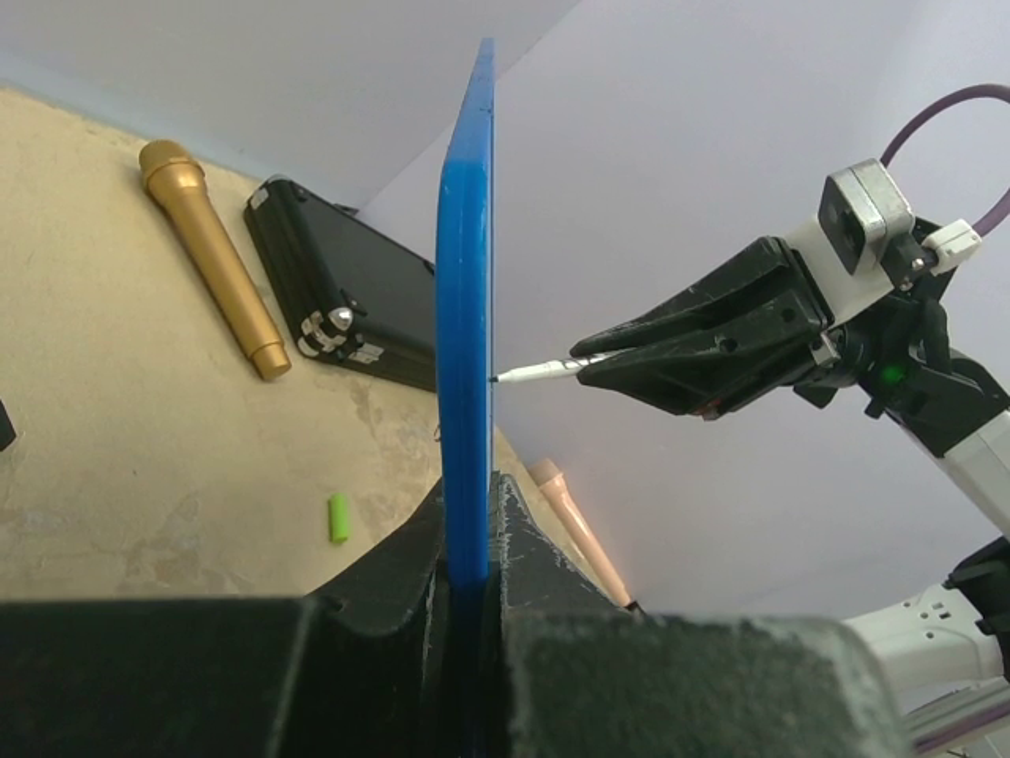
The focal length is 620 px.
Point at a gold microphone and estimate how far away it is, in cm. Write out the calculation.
Pixel: (174, 177)
Edges: (152, 143), (288, 369)
Size in pixels = sqrt((288 - 152)^2 + (369 - 143)^2) = 264 px
True size: about 23.2 cm
Depth = focal length * true size / size in pixels = 620 * 23.2 / 264 = 54.5 cm
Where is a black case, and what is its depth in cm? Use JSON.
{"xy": [327, 261], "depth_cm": 59.5}
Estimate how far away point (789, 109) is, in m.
0.790
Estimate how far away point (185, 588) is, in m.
0.340
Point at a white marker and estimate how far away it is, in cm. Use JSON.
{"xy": [565, 367], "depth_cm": 33.9}
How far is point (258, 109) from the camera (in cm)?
68.5
